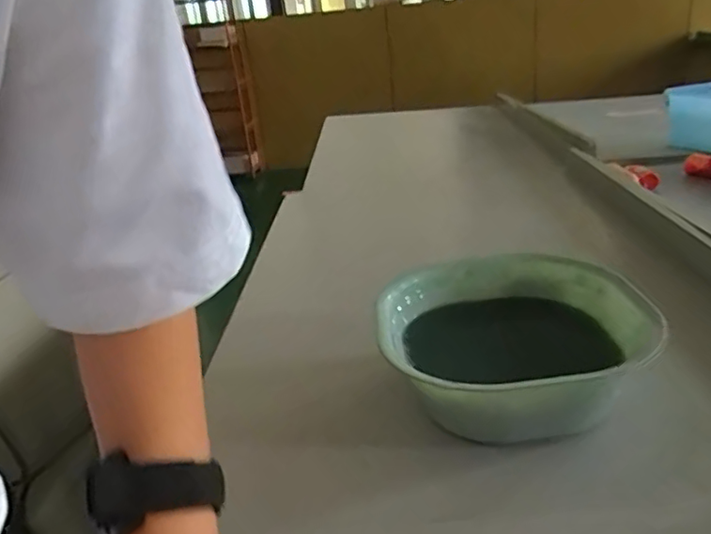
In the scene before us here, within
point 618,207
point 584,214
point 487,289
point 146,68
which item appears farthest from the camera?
point 584,214

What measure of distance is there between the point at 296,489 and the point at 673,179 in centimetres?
95.2

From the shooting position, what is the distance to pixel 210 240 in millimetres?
284

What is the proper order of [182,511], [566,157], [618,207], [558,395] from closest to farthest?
[182,511] < [558,395] < [618,207] < [566,157]

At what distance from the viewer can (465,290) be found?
60.7cm

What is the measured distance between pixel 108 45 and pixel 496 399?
348mm

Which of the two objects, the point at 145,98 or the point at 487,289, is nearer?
the point at 145,98

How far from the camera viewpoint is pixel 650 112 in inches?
56.51

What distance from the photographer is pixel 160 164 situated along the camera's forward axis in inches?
9.92

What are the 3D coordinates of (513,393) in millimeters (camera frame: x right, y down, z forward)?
(119, 95, 431)

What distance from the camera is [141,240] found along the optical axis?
0.262 meters

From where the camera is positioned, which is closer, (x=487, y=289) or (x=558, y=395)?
(x=558, y=395)

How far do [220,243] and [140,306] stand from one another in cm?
4.7

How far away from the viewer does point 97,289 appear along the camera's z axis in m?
0.263

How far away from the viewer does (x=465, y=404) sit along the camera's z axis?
448mm

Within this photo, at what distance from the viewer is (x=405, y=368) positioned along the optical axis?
18.11 inches

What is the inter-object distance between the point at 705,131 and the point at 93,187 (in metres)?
1.376

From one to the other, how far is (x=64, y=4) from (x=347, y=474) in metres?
0.393

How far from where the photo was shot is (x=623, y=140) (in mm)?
1494

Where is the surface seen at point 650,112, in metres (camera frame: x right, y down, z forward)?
(0.749, -0.392, 1.435)

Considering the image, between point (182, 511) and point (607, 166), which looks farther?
point (607, 166)

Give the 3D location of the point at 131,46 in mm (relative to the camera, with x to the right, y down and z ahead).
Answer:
(-86, -84, 228)

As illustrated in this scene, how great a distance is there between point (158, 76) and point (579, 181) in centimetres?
95.9
